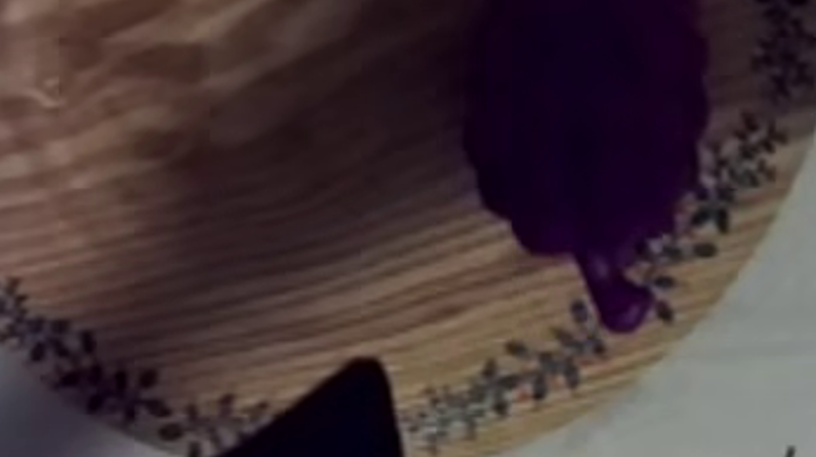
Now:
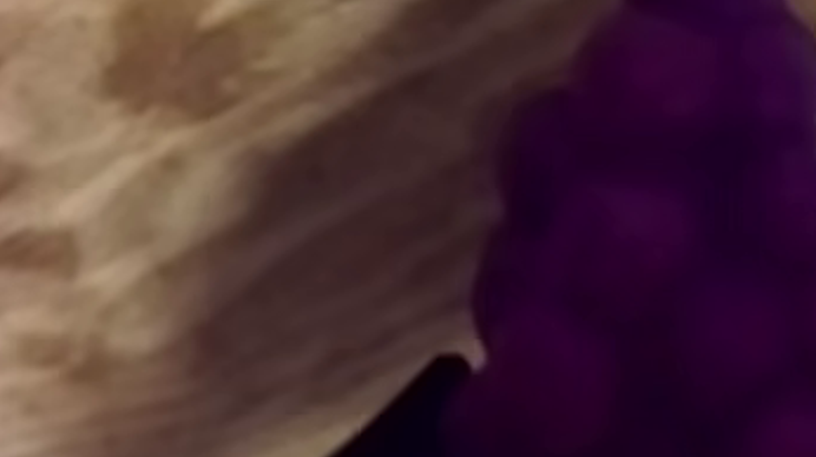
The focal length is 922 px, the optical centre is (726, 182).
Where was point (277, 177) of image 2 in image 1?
[366, 12]
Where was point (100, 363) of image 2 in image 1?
[200, 153]
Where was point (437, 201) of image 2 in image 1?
[474, 35]
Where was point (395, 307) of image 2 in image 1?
[435, 111]
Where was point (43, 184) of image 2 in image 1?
[186, 10]
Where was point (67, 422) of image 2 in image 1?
[157, 207]
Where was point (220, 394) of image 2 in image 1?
[293, 177]
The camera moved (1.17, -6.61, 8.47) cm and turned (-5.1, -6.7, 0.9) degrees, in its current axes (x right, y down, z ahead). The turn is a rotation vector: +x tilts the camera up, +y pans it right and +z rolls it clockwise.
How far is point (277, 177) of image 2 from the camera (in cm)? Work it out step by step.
Same point in image 1: (366, 12)
Lens distortion: too large to triangulate
Depth by eye ≈ 15.7 cm
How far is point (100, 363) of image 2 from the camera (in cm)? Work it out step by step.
Same point in image 1: (200, 153)
Lens distortion: too large to triangulate
Depth by eye ≈ 15.9 cm
